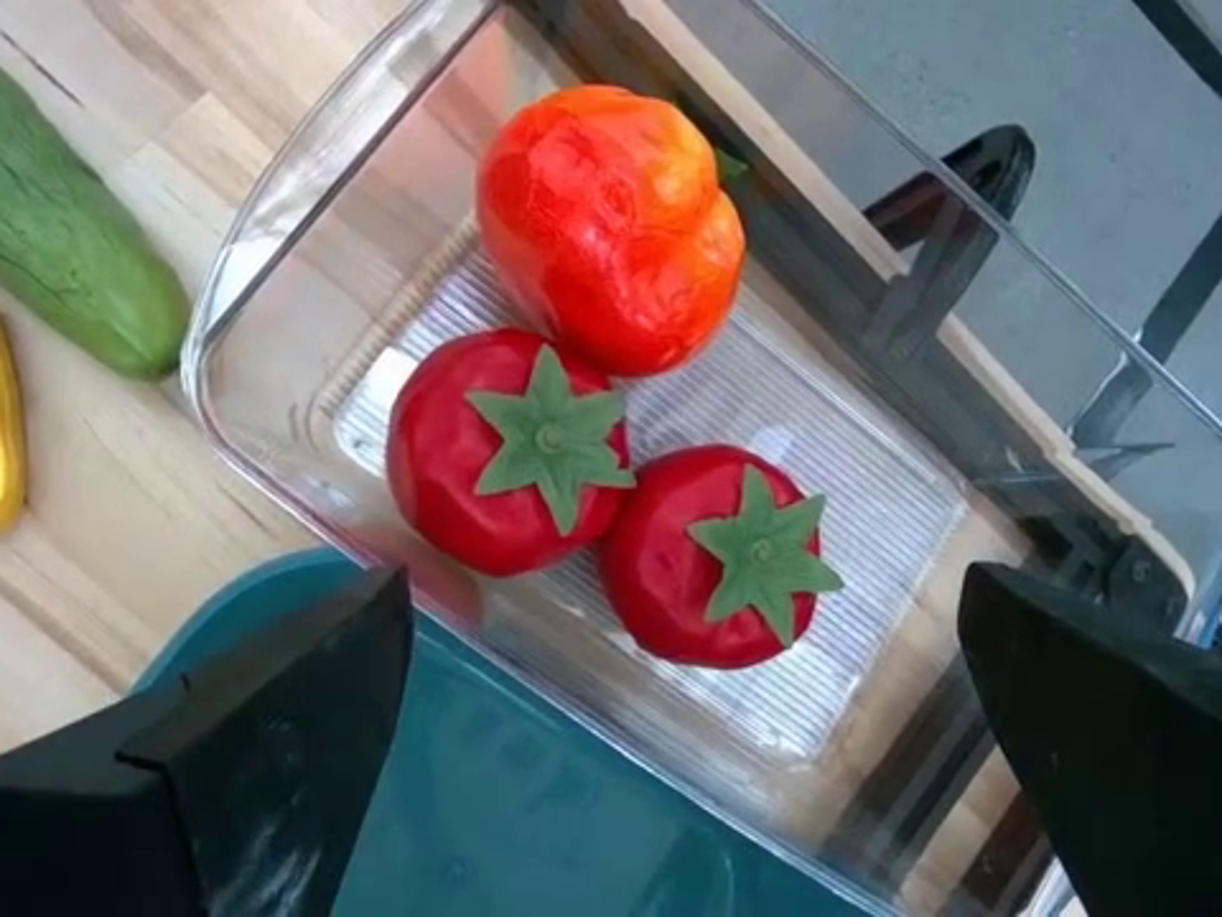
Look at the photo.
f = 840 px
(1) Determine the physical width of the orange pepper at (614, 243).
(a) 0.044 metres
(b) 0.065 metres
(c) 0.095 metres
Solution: b
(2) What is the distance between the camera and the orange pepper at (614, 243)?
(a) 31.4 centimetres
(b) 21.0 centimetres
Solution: b
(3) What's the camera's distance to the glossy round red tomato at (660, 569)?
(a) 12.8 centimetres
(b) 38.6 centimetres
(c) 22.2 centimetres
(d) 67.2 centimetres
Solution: c
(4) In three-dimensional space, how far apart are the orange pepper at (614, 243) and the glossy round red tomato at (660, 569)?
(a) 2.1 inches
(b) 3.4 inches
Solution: b
